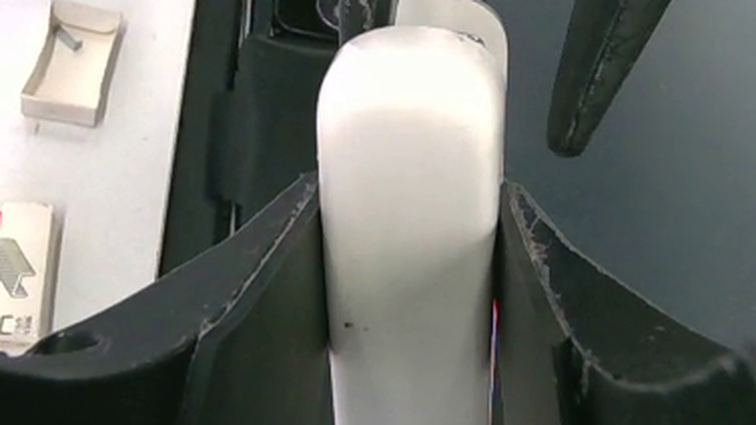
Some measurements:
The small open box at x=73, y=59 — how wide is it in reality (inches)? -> 1.2 in.
